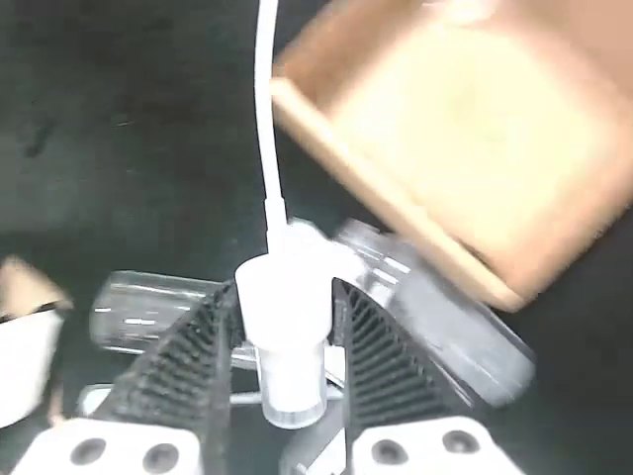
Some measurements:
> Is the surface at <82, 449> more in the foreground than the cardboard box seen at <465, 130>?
yes
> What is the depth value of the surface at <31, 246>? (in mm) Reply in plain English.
The distance between the lens and the surface at <31, 246> is 244 mm.
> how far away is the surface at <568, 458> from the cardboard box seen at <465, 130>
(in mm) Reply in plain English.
From the cardboard box seen at <465, 130> to the surface at <568, 458> it is 191 mm.
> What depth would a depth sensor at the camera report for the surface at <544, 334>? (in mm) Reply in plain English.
Relative to the camera, the surface at <544, 334> sits at a depth of 247 mm.
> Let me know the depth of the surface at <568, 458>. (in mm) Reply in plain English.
From the viewpoint of this photo, the surface at <568, 458> is 249 mm away.
